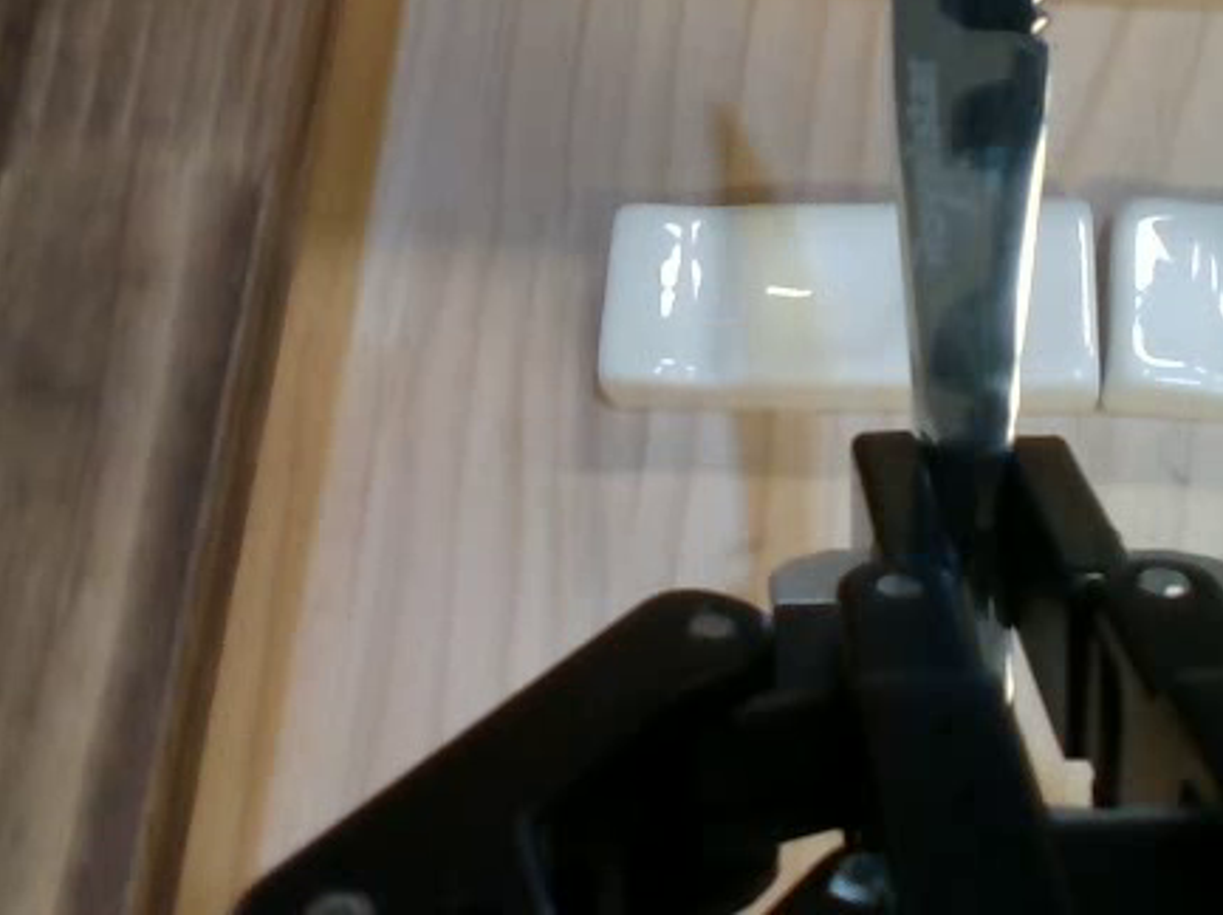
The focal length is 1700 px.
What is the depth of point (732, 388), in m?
0.36
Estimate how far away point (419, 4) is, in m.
0.42
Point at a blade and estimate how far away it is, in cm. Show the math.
Position in the image: (967, 40)
Edges: (893, 12), (1043, 12)
Apparent size = 1043 - 893 = 150 px
Actual size ≈ 1.3 cm
Depth = focal length * actual size / apparent size = 1700 * 1.3 / 150 = 14.7 cm
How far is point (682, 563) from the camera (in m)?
0.37
